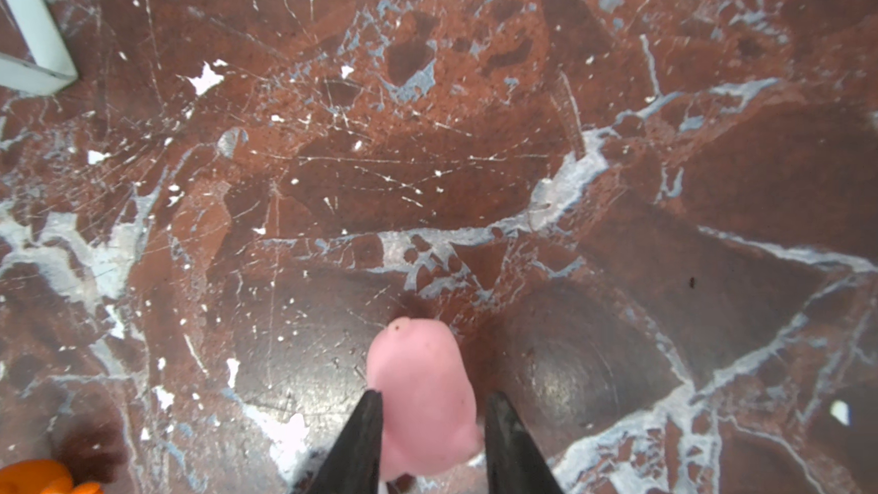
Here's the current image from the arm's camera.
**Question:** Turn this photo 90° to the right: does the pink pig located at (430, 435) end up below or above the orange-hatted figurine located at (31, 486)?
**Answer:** Below

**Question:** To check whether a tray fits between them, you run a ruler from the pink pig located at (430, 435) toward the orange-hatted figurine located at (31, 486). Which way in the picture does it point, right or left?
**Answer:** Left

